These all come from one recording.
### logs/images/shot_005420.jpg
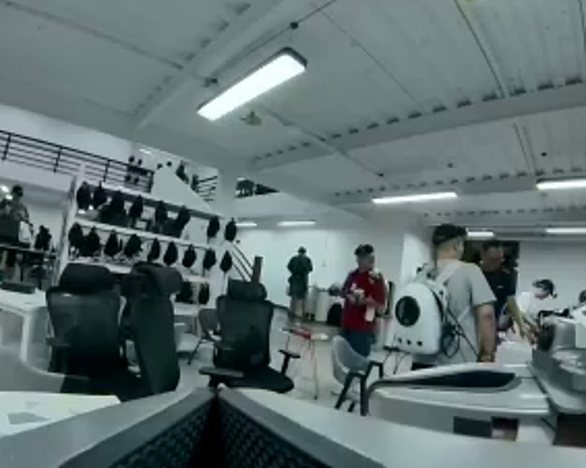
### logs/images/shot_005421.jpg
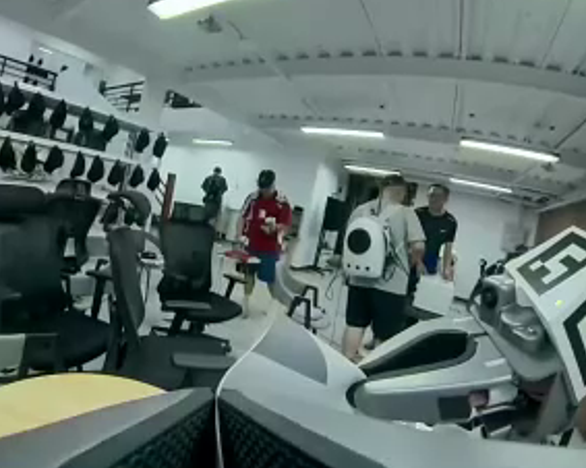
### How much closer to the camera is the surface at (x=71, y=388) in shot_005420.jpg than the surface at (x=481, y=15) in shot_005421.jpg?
3.0 feet

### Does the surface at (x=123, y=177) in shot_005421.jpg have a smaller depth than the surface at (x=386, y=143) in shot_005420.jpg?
yes

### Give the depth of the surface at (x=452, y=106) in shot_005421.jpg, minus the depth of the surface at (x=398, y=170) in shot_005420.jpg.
-2.6 feet

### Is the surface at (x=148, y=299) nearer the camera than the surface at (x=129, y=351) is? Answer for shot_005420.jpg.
yes

